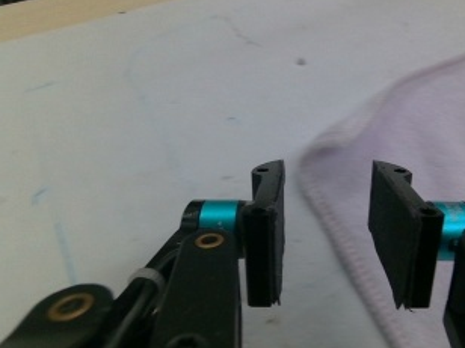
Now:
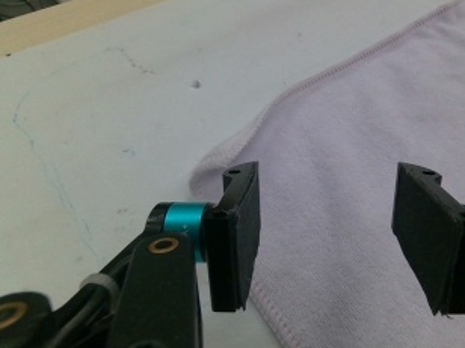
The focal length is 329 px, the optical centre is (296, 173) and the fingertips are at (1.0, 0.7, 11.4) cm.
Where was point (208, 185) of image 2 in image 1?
[316, 164]
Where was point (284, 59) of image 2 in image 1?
[391, 47]
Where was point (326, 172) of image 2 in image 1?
[437, 169]
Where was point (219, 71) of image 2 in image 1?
[324, 51]
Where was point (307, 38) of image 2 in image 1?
[414, 28]
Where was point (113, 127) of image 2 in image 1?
[219, 93]
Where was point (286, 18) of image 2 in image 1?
[392, 6]
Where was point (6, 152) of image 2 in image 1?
[118, 105]
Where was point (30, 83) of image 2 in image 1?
[141, 41]
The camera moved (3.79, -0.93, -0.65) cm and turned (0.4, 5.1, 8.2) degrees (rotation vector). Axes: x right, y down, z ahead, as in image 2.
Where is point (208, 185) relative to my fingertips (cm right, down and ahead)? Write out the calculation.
Same point in image 1: (316, 164)
Lens distortion: small
With the camera's turn undone = (316, 164) rotated by (-0.4, -5.1, -8.2) degrees = (285, 166)
Disparity in x = 285 - 208 = 77 px
Pixels from centre = 285 - 296 = -11 px
Depth = (focal length · move right - pixels from centre · move ahead) / disparity = (329 · 3.79 - (-11) · (-0.65)) / 77 = (1246.91 - 7.15) / 77 = 1239.76 / 77 = 16.1 cm
Right of the camera = (x - centre x) · depth / focal length = (208 - 296) · 16.1 / 329 = -4.3 cm
Down from the camera = (y - centre y) · depth / focal length = (185 - 173) · 16.1 / 329 = 0.6 cm
Offset = (right, down, depth) - fingertips = (-4.3, 0.6, 16.1) - (1.0, 0.7, 11.4) = (-5.3, -0.1, 4.7) cm
Is that point where the fingertips would close? no
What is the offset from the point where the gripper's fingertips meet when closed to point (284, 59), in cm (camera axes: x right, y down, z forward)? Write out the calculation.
Same point in image 1: (391, 47)
Lens distortion: small
With the camera's turn undone = (391, 47) rotated by (-0.4, -5.1, -8.2) degrees = (342, 42)
Disparity in x = 342 - 284 = 58 px
Pixels from centre = 342 - 296 = 46 px
Depth = (focal length · move right - pixels from centre · move ahead) / disparity = (329 · 3.79 - 46 · (-0.65)) / 58 = (1246.91 - (-29.9)) / 58 = 1276.81 / 58 = 22.0 cm
Right of the camera = (x - centre x) · depth / focal length = (284 - 296) · 22.0 / 329 = -0.8 cm
Down from the camera = (y - centre y) · depth / focal length = (59 - 173) · 22.0 / 329 = -7.6 cm
Offset = (right, down, depth) - fingertips = (-0.8, -7.6, 22.0) - (1.0, 0.7, 11.4) = (-1.8, -8.3, 10.6) cm
Is that point where the fingertips would close? no
